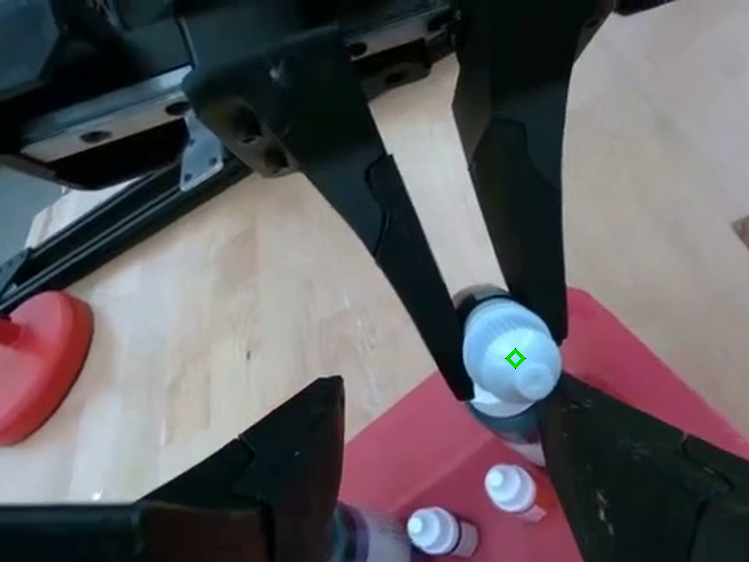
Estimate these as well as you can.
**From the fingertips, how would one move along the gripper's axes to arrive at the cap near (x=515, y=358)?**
1.2 cm to the right, then 1.4 cm up, then 1.6 cm back

